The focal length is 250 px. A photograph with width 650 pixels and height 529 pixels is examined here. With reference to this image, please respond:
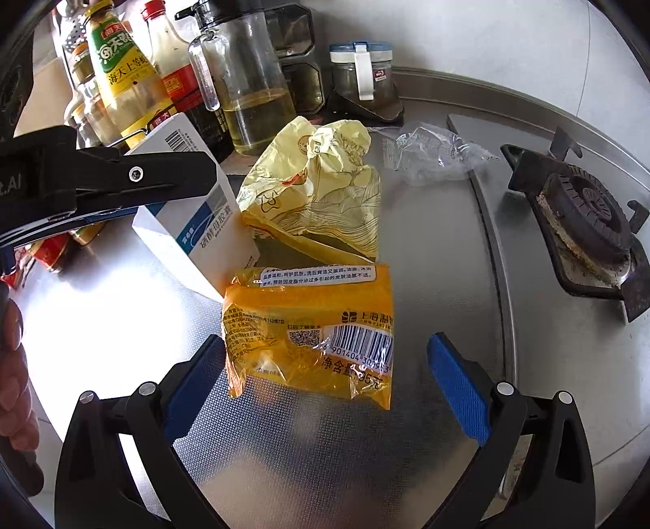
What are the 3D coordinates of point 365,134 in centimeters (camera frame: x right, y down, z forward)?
(2.9, -9.5, 15.9)

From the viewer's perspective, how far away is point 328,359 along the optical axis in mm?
108

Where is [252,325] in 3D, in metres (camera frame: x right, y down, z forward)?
(-0.034, 0.027, 0.112)

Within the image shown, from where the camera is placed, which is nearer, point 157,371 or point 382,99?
point 157,371

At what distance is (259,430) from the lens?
4.28 inches

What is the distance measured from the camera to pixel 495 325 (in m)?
0.122

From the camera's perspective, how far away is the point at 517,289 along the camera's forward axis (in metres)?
0.121

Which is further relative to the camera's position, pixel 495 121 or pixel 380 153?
pixel 495 121

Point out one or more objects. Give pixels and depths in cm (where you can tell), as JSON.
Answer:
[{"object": "crumpled yellow bag", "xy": [321, 183], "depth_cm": 13.3}, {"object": "clear plastic scrap", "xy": [435, 155]}, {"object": "orange wrapper", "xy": [313, 330], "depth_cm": 10.9}, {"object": "stove burner", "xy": [585, 212]}]

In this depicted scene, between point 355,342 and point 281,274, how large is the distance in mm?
48

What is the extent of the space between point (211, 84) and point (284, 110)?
0.283 feet

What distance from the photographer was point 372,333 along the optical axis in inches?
4.13

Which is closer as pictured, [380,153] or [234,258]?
[234,258]

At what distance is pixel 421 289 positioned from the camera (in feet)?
0.471

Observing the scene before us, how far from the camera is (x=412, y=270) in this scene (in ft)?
0.497

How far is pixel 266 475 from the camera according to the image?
0.307 ft

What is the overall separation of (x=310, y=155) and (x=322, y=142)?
1.1 centimetres

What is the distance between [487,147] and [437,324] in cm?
21.9
